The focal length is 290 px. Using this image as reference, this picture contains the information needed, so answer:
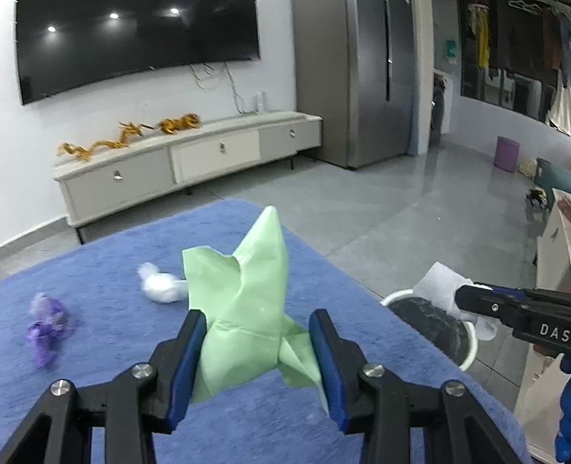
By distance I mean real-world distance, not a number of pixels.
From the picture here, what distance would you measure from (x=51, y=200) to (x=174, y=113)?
946mm

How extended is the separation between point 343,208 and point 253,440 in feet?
4.855

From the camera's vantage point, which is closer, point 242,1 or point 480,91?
point 242,1

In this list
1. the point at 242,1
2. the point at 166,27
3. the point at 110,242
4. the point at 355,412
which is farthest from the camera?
the point at 242,1

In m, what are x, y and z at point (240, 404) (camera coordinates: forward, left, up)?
(0.213, 0.036, -0.150)

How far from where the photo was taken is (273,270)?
108 mm

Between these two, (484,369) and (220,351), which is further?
(484,369)

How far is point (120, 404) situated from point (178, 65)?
6.003 feet

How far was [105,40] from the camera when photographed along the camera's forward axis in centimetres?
105.6

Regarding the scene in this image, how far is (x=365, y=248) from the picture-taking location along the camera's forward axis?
1.249 metres

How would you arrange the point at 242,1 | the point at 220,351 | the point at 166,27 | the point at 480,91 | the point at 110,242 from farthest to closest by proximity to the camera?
the point at 480,91 > the point at 242,1 > the point at 166,27 > the point at 110,242 > the point at 220,351

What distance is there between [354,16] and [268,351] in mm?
2096

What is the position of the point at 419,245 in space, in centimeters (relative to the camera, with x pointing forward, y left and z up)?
(127.6, -65.1, -5.8)

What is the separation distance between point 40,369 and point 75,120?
1.543m

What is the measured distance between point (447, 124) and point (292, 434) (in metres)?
4.167

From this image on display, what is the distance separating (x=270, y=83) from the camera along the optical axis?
199.0 centimetres

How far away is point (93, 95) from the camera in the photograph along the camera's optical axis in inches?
47.40

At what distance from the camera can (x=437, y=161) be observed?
98.02 inches

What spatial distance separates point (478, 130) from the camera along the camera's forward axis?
3.018m

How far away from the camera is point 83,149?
121.4cm

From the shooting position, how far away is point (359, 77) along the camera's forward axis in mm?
1727

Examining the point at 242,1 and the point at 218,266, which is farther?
the point at 242,1

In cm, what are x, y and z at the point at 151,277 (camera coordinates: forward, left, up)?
(31.1, 15.9, -5.4)
